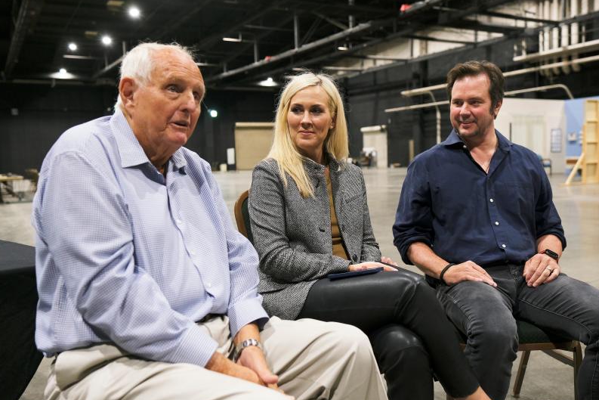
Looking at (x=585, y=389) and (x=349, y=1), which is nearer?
(x=585, y=389)

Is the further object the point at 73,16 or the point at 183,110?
the point at 73,16

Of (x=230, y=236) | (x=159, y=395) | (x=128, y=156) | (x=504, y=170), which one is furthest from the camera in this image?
(x=504, y=170)

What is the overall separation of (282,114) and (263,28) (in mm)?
13732

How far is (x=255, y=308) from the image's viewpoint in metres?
1.38

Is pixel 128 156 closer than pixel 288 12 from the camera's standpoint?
Yes

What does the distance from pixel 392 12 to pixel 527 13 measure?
377 centimetres

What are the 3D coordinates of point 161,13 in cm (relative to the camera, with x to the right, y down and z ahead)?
(-359, -482, 1394)

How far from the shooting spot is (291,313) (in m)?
1.57

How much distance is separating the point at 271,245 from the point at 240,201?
0.35 m

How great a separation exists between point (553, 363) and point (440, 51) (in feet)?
52.1

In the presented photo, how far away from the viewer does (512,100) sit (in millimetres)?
14035

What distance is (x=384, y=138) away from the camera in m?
21.7

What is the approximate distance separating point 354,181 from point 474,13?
36.9 ft

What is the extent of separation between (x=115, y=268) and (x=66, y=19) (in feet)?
47.4

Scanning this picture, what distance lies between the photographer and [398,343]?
140 cm

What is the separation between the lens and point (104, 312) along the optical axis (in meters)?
1.11

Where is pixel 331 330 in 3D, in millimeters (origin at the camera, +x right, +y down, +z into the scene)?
(81, 326, 1320)

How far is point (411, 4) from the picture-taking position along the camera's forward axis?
13.2 metres

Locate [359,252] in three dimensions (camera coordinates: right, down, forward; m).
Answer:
(0.21, 0.19, 1.91)

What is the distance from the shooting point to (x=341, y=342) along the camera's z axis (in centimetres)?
129

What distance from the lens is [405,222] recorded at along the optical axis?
6.60ft

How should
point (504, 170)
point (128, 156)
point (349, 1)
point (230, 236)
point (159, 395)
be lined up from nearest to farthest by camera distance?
1. point (159, 395)
2. point (128, 156)
3. point (230, 236)
4. point (504, 170)
5. point (349, 1)
